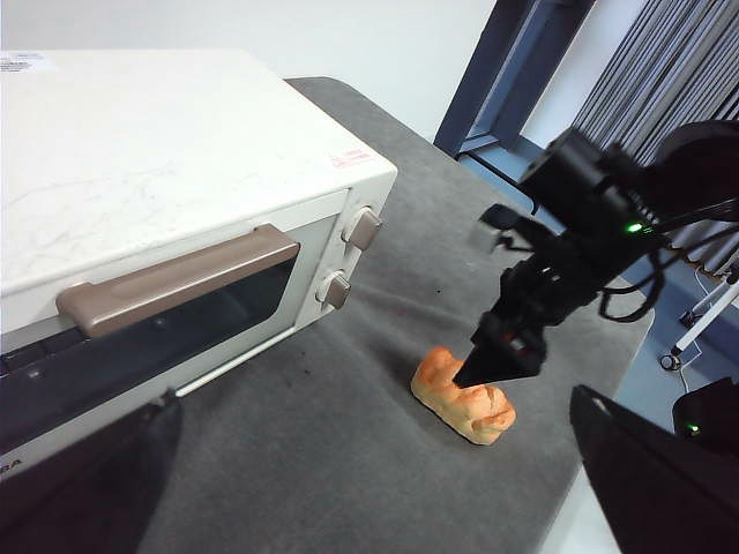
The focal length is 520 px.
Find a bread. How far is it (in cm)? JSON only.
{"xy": [478, 412], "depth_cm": 49.7}
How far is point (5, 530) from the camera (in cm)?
7.3
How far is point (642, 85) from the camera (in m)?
2.860
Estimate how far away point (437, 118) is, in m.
1.665
